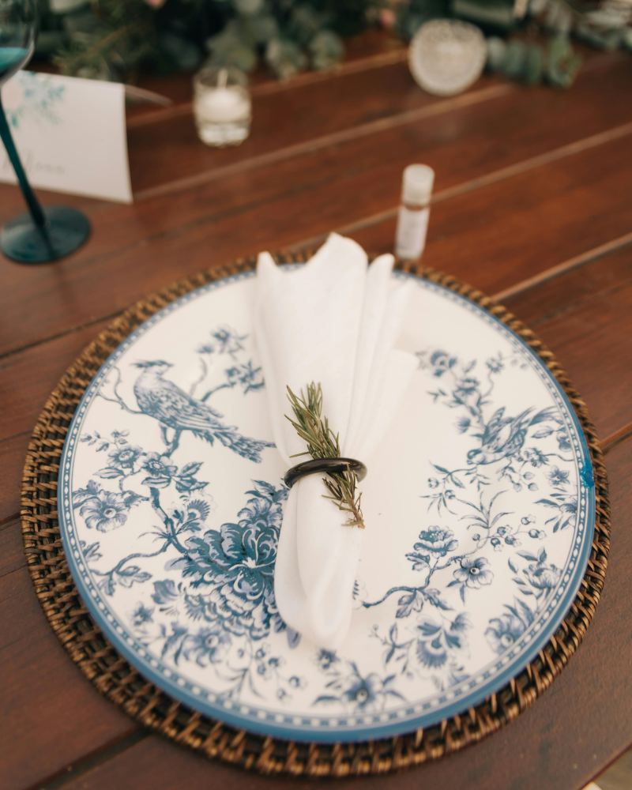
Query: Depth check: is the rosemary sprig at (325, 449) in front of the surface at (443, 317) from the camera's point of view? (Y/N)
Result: Y.
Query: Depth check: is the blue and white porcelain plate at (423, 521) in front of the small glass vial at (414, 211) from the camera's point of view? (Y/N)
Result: Y.
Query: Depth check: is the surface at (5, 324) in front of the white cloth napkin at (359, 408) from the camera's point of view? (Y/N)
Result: N.
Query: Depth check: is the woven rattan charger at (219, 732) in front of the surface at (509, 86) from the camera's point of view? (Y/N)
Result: Y.
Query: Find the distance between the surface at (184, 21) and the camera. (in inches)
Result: 27.3 in.
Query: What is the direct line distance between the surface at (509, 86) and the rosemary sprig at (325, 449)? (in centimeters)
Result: 51.0 cm.
